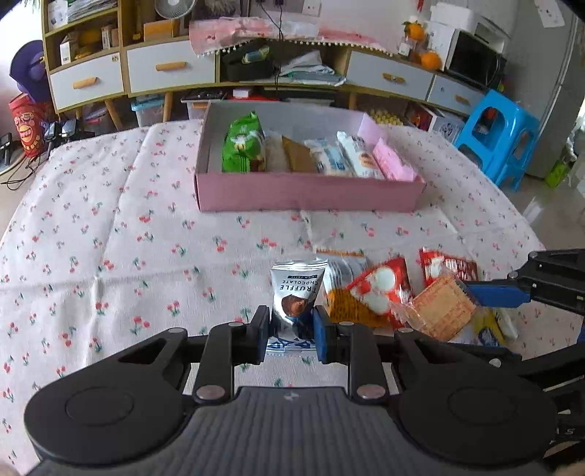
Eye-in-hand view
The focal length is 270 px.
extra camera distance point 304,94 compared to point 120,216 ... 79.9 cm
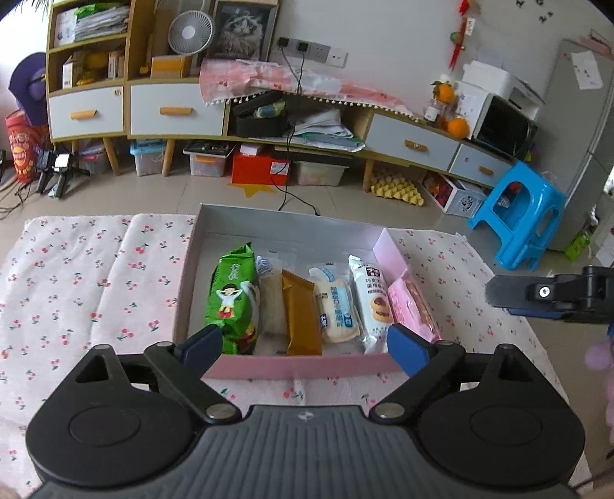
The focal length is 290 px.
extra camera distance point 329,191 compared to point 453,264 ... 74.8 cm
